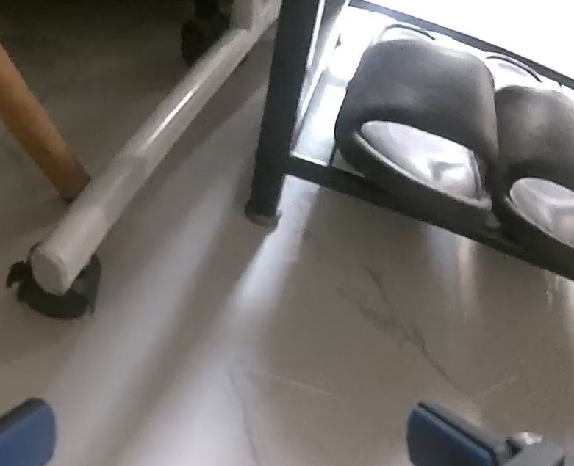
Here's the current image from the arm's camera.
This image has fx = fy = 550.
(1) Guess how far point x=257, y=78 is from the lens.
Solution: Approximately 20.3 in.
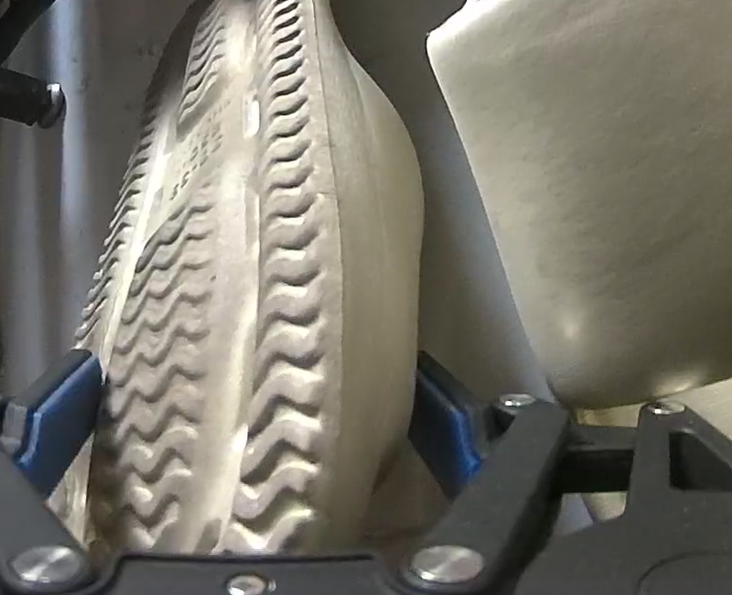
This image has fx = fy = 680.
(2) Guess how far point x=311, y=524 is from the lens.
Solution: Approximately 3.7 in.
